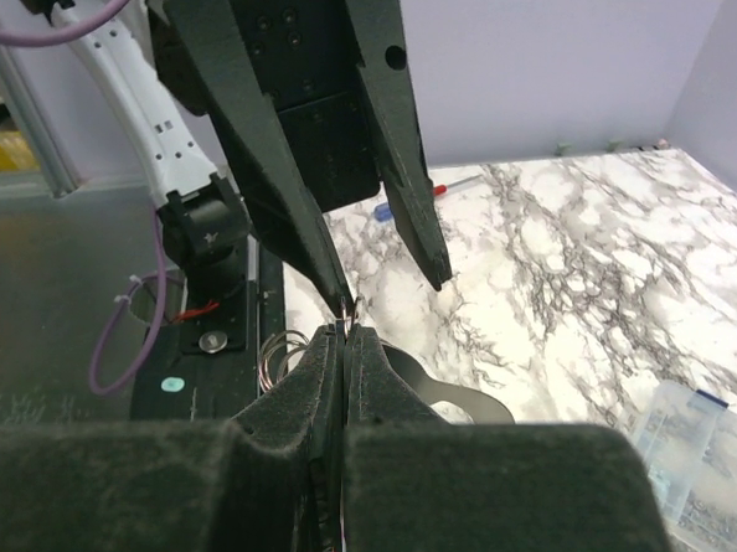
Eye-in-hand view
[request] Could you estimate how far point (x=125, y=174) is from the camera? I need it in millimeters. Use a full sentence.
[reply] Point (x=125, y=174) lies at roughly 776mm from the camera.
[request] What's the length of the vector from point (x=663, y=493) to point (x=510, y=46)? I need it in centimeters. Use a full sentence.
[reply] Point (x=663, y=493) and point (x=510, y=46) sit about 63.4cm from each other.
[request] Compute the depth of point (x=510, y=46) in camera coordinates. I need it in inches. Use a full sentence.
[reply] Looking through the camera, point (x=510, y=46) is about 29.1in away.
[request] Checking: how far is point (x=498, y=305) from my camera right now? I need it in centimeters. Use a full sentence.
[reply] Point (x=498, y=305) has a depth from the camera of 57.4cm.
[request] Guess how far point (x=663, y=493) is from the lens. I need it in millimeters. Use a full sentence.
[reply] The depth of point (x=663, y=493) is 395mm.
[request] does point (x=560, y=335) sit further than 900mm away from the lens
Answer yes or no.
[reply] No
